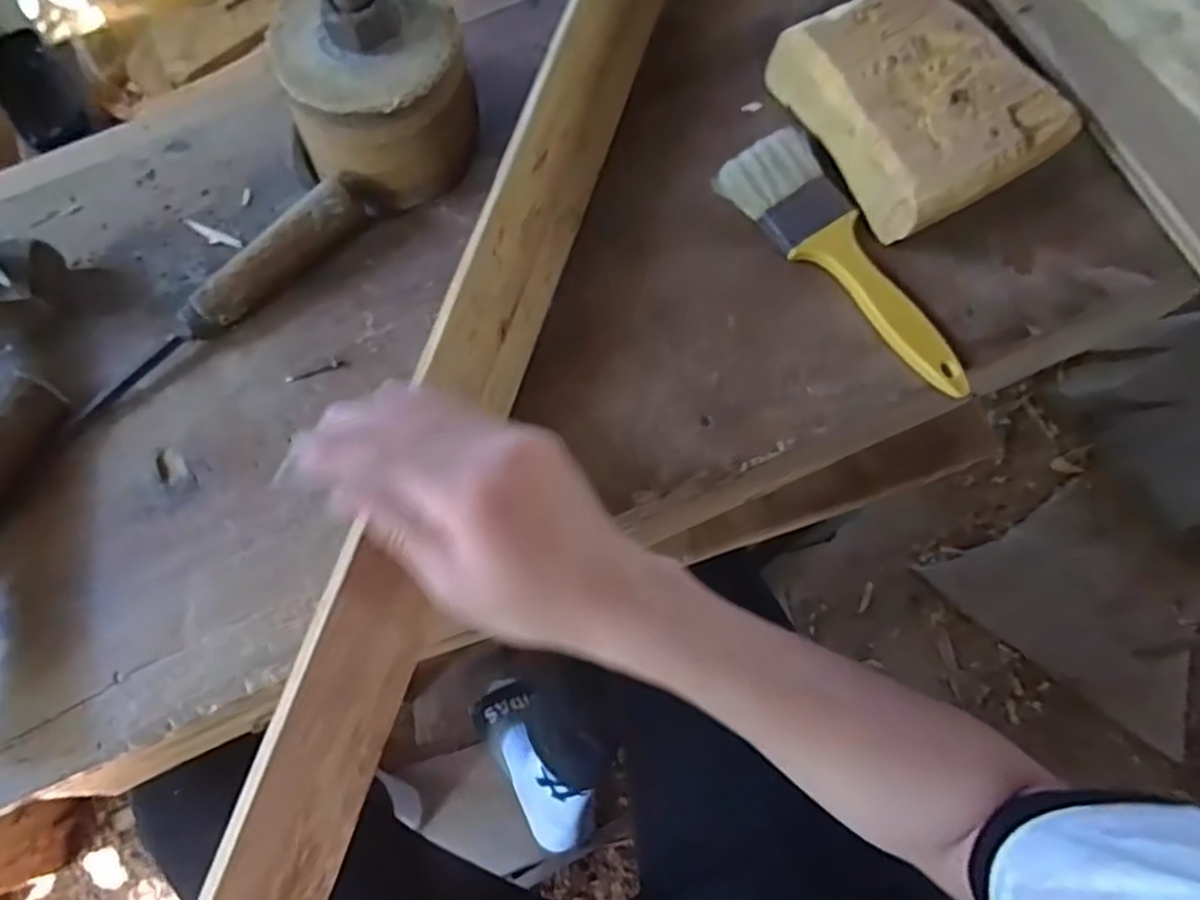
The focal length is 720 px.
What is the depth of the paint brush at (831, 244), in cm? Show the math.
Edge pixels: (727, 159), (970, 390)
Actual span parallel to the image plane ~ 18.1 cm
Span in the image = sqrt((970 - 727)**2 + (390 - 159)**2) = 335 px
Depth = focal length * actual span / span in the image = 720 * 18.1 / 335 = 38.9 cm
